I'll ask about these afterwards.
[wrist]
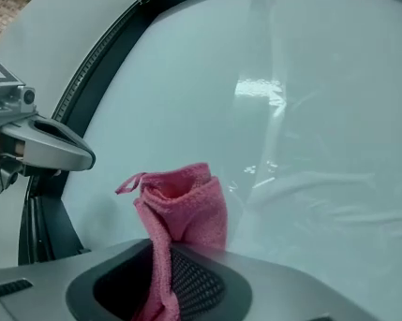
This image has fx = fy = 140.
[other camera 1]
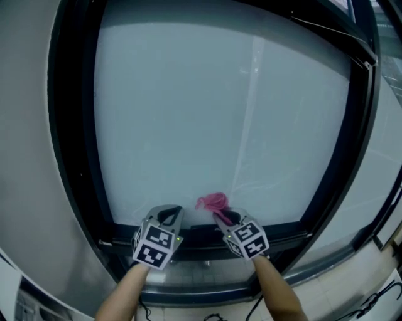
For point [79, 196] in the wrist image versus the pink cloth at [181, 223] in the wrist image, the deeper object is point [79, 196] in the wrist image.
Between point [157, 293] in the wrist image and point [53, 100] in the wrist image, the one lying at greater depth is point [53, 100] in the wrist image.
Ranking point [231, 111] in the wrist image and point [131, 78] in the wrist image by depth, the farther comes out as point [131, 78] in the wrist image.
